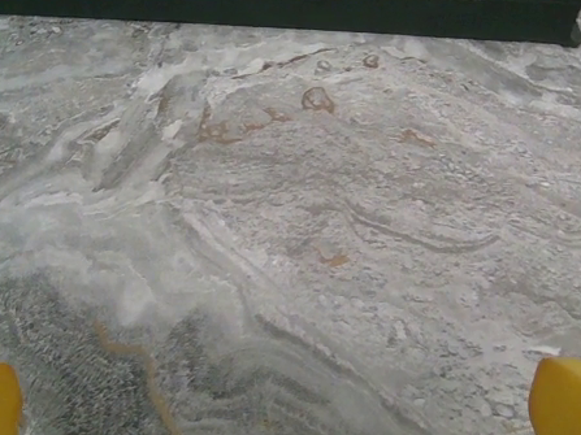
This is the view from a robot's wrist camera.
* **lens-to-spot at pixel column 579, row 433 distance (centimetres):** 8.3
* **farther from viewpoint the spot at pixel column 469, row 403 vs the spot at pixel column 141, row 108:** spot at pixel column 141, row 108
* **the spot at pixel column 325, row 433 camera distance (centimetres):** 14.0
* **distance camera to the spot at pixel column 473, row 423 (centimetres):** 14.1
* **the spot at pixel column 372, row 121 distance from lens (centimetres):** 20.4
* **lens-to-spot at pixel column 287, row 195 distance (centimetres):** 18.4
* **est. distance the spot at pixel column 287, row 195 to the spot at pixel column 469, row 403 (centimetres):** 8.8
